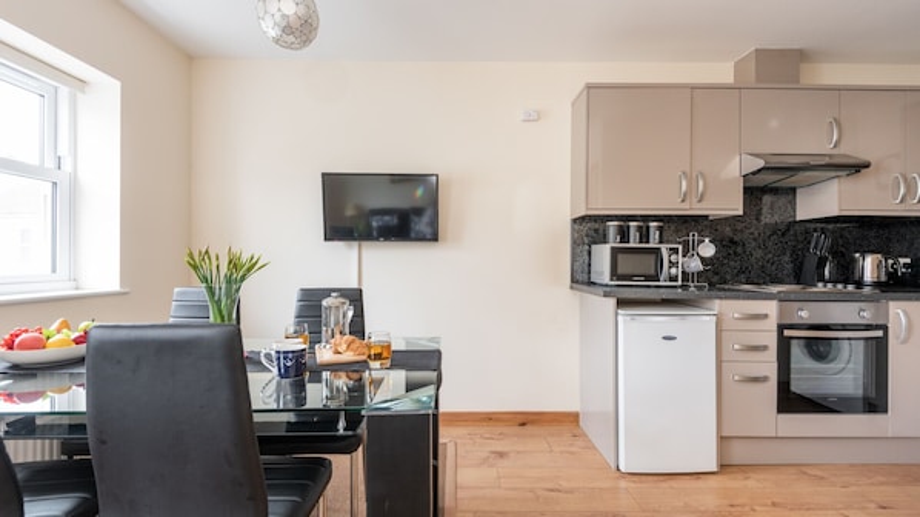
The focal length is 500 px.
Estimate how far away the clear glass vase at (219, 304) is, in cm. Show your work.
Endpoints: (221, 285), (221, 323)
True size ≈ 12.6 cm
Size in pixels = 323 - 285 = 38 px
Depth = focal length × true size / size in pixels = 500 × 12.6 / 38 = 165.8 cm
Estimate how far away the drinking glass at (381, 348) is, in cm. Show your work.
Endpoints: (380, 331), (380, 369)
True size ≈ 12.9 cm
Size in pixels = 369 - 331 = 38 px
Depth = focal length × true size / size in pixels = 500 × 12.9 / 38 = 169.7 cm
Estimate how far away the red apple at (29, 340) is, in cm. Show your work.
Endpoints: (14, 341), (46, 341)
True size ≈ 10.0 cm
Size in pixels = 46 - 14 = 32 px
Depth = focal length × true size / size in pixels = 500 × 10.0 / 32 = 156.2 cm
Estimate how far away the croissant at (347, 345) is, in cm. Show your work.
Endpoints: (331, 342), (368, 346)
True size ≈ 13.3 cm
Size in pixels = √((368 - 331)² + (346 - 342)²) = 37 px
Depth = focal length × true size / size in pixels = 500 × 13.3 / 37 = 179.7 cm
